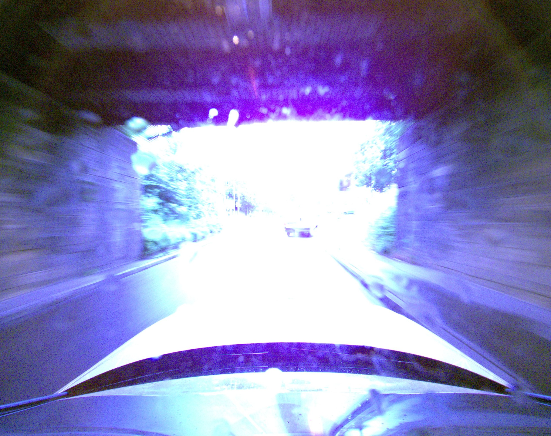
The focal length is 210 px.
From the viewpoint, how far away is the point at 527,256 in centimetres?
318

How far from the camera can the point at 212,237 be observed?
1293cm

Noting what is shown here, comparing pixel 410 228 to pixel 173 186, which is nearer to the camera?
pixel 410 228

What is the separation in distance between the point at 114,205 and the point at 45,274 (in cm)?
233

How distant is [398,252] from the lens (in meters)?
6.54

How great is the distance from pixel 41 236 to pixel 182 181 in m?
10.6

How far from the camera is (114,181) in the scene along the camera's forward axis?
6.11 meters

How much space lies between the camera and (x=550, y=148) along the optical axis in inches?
115

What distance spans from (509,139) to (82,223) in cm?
894

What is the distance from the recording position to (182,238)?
9.62 metres

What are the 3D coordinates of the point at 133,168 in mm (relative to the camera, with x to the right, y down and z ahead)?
(-4862, -1601, 6887)

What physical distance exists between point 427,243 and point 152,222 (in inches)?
391

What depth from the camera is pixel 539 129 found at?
306 centimetres

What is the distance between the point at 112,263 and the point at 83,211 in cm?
165

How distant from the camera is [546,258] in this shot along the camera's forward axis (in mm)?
2945

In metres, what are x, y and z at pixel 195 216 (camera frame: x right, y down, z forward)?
(-5.68, 0.00, 13.91)

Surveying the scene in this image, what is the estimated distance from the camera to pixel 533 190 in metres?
3.12

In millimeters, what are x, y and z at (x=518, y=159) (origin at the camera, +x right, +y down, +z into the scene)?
(3877, -913, 3344)

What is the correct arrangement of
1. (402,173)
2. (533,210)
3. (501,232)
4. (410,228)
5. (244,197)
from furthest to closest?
(244,197)
(402,173)
(410,228)
(501,232)
(533,210)

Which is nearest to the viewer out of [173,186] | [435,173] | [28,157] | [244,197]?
[28,157]

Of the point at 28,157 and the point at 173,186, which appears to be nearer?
the point at 28,157

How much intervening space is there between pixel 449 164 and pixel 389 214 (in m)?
3.75

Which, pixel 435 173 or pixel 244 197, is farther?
pixel 244 197
